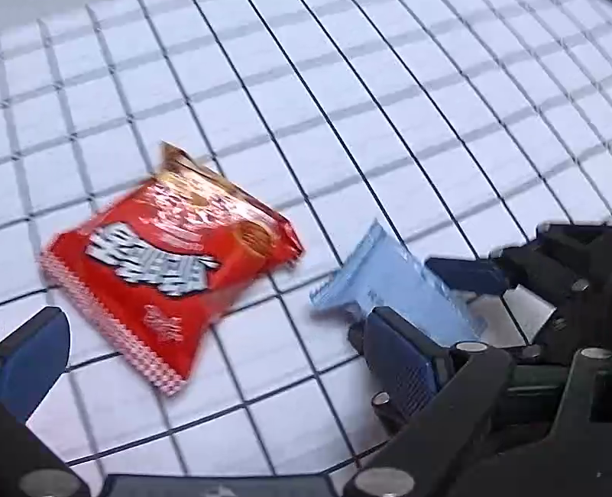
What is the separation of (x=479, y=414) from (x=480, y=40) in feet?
1.291

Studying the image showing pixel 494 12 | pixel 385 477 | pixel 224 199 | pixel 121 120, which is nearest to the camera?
pixel 385 477

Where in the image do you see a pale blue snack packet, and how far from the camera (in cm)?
(393,290), 29.1 cm

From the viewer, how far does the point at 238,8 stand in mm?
397

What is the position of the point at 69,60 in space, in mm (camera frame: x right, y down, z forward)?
(-164, -130, 359)

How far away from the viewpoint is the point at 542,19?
43.6 cm

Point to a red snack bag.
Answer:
[171,267]

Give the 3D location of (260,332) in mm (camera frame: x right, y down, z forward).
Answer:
(-23, 43, 292)

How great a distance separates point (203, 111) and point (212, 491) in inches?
12.38

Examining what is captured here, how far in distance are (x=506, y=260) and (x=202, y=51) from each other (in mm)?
244

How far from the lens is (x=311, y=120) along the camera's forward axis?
357mm

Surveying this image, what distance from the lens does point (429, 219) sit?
1.097ft

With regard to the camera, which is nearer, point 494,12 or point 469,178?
point 469,178

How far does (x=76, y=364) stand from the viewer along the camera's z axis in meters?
0.271

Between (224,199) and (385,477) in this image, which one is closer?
(385,477)

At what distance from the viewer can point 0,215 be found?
0.301 meters

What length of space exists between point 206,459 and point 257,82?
23.7 cm

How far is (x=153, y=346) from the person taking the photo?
0.865ft

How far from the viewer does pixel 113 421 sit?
0.857 feet
